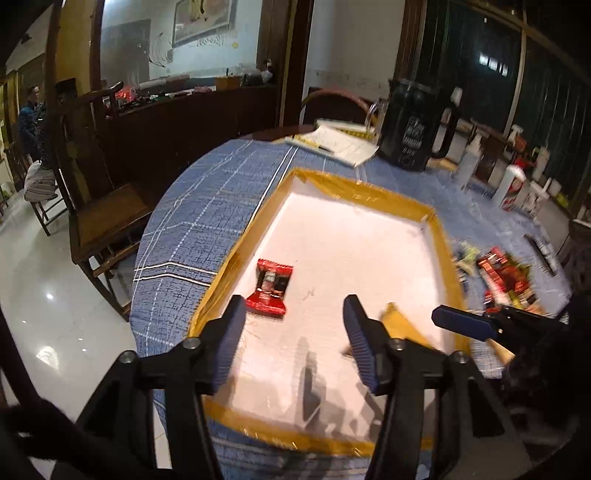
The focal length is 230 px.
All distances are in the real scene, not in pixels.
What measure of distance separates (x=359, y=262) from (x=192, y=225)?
21.1 centimetres

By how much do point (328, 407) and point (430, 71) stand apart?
1.935 meters

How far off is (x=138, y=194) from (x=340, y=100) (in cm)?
151.9

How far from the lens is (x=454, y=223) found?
0.362 metres

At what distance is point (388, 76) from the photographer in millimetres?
1239

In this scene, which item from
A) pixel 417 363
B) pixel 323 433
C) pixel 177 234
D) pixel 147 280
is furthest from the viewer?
pixel 177 234

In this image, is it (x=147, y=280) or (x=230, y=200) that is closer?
(x=147, y=280)

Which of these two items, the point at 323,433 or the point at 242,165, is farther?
the point at 242,165

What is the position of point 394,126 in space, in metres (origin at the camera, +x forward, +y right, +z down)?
(0.472, 0.253, -0.293)

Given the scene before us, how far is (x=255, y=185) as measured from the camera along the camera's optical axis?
35.9cm

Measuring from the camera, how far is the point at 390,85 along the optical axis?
43.7 cm

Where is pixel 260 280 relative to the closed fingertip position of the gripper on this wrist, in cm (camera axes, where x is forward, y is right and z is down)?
(7.6, -3.0, -0.1)

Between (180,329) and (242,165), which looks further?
(242,165)

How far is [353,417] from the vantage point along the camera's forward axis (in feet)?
0.432

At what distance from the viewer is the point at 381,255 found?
26.7 cm

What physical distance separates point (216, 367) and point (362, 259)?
0.219m

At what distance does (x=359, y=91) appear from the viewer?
56.83 inches

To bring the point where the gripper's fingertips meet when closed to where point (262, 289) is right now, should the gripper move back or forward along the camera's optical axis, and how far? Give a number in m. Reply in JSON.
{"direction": "forward", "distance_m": 0.067}

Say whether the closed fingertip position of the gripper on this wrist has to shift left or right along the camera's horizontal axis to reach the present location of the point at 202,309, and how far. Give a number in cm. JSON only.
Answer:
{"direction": "left", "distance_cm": 6.6}

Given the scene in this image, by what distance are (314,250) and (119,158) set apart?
1094mm

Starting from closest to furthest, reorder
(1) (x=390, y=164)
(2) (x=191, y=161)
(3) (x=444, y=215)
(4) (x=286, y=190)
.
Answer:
(4) (x=286, y=190), (3) (x=444, y=215), (1) (x=390, y=164), (2) (x=191, y=161)

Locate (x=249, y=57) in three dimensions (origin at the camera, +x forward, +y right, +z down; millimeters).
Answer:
(1261, -332, -1405)

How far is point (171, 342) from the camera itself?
0.162 m

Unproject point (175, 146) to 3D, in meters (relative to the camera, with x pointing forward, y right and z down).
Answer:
(1.039, -0.641, -0.527)

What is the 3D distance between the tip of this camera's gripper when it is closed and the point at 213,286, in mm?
68

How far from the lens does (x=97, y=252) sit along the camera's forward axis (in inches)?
23.91

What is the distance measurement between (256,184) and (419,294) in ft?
0.944
